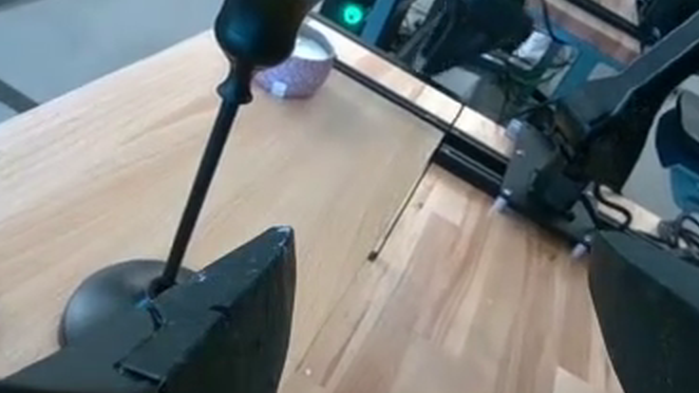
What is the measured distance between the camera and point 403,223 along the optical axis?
0.645m

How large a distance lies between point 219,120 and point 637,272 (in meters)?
0.145

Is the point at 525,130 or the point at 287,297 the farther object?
the point at 525,130

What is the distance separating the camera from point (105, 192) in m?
0.319

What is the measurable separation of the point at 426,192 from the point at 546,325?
7.65 inches

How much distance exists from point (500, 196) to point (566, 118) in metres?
0.119

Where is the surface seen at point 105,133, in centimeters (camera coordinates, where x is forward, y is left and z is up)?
(35.2, 13.6, 3.5)

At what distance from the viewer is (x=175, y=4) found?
8.454 feet

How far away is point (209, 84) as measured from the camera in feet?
1.395

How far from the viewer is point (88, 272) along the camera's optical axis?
281mm

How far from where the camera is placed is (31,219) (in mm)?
290

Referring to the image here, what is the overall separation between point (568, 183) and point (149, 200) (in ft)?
1.729

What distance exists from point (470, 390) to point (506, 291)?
0.464ft

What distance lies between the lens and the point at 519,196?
2.386ft

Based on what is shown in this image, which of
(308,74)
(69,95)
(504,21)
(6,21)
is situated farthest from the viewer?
(6,21)

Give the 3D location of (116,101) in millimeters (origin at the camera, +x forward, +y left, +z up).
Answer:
(377, 140, 58)

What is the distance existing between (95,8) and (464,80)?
1541 millimetres

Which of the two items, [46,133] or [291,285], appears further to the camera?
[46,133]

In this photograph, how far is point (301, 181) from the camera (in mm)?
388

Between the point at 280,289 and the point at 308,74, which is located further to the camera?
the point at 308,74

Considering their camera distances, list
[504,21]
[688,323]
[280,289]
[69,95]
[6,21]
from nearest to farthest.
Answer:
[688,323] → [280,289] → [69,95] → [504,21] → [6,21]

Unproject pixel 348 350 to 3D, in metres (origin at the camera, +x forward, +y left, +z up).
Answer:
(0.497, 0.000, -0.121)

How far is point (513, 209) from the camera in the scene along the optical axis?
2.390ft
